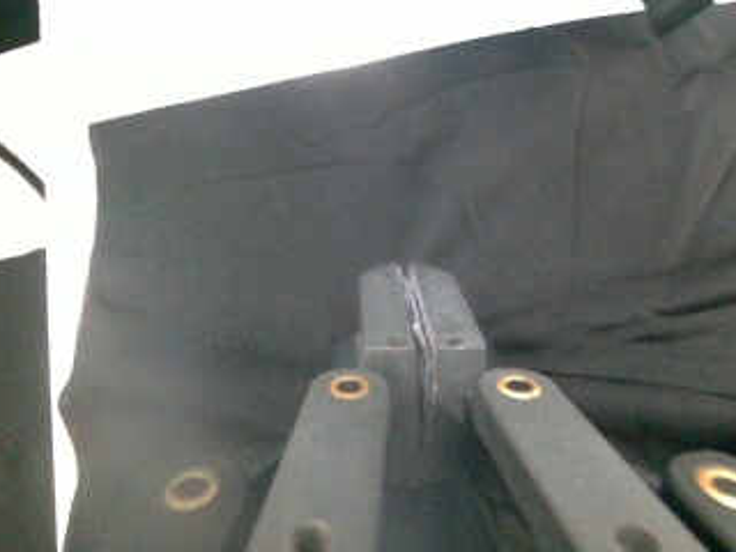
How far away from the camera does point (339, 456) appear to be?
2.27 inches

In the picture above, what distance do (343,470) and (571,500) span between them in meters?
0.024

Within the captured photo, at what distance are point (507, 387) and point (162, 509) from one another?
1.88 inches

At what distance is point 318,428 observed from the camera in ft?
0.204

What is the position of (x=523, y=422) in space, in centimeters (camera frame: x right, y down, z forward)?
(2.0, 1.9, 6.5)

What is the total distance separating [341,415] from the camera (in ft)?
0.212

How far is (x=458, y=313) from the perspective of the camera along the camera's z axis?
8.9cm

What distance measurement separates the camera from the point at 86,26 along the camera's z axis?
19.5 centimetres

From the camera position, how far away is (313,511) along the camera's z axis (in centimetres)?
5.0

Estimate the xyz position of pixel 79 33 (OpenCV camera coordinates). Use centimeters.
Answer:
(-11.5, -9.6, 19.5)

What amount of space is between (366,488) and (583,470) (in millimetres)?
25

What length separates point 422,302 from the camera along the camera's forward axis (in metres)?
0.094

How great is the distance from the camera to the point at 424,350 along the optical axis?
8.1cm

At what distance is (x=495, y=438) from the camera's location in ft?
0.216

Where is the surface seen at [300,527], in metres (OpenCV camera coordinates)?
(-0.007, 0.025, 0.048)
